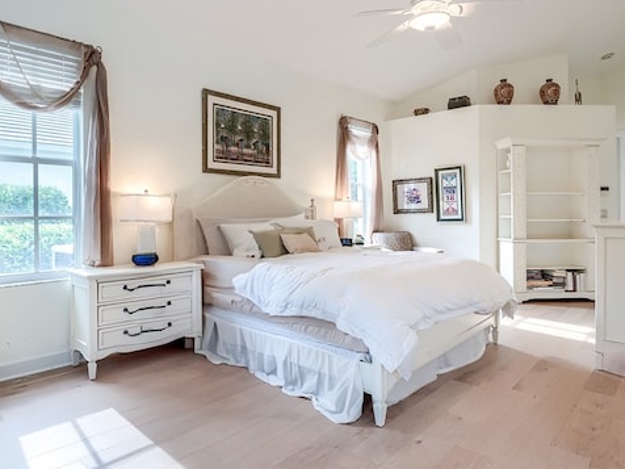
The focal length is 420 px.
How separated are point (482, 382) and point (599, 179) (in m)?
3.94

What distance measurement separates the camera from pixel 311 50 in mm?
4625

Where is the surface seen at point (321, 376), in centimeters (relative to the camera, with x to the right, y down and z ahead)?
(4, 85, 260)

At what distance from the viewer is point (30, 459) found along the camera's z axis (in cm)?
194

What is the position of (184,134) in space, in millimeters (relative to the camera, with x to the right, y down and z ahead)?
(-1203, -936, 3867)

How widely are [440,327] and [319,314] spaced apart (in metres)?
0.81

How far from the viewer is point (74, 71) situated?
306 cm

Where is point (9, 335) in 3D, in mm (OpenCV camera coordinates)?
(-2102, 699, 2849)

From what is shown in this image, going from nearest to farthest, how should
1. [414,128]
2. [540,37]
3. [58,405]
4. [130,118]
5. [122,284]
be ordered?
[58,405] → [122,284] → [130,118] → [540,37] → [414,128]

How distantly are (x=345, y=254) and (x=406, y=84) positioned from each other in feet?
11.2

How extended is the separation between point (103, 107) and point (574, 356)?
415cm

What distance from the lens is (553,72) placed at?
5789mm

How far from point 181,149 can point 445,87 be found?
417cm

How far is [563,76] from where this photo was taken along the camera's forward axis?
5.79m

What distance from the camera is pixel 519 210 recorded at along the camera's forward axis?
18.0ft

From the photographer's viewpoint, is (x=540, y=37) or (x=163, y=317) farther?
(x=540, y=37)

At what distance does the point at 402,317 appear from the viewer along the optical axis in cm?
234

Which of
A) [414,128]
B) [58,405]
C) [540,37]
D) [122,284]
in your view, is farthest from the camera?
[414,128]

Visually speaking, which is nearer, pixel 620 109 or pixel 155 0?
pixel 155 0

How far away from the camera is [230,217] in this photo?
13.7ft

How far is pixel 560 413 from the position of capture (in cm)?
254

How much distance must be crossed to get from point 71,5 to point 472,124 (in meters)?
4.76
